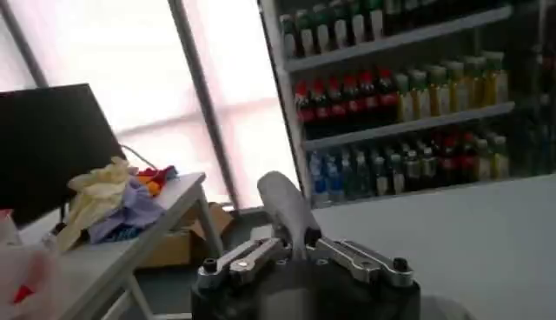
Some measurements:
**Question:** How far is the spot at pixel (57, 149) from where the picture was taken in feet?
**Answer:** 2.7 ft

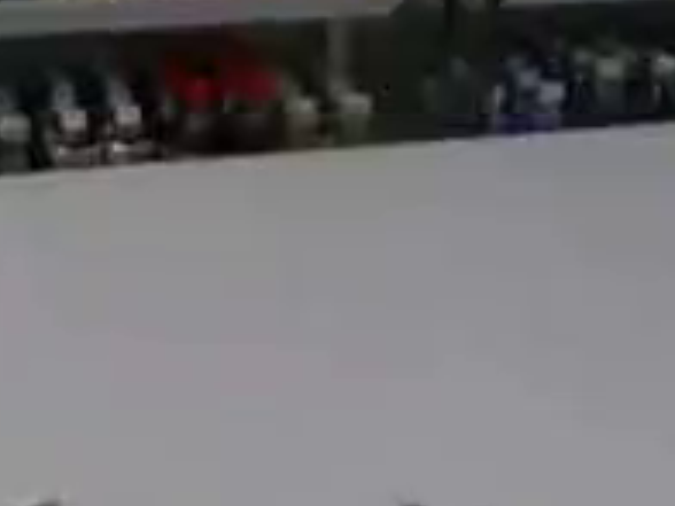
**Question:** How far is the spot at pixel (408, 170) from where the picture was taken in feet?
**Answer:** 2.0 ft

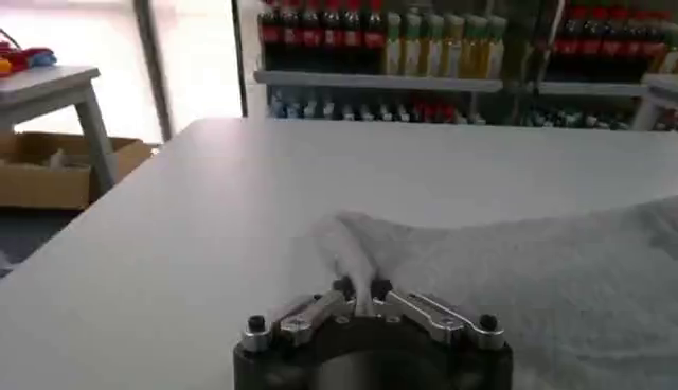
**Question:** How far is the spot at pixel (435, 139) from where the picture was taken in feet?
**Answer:** 1.7 ft

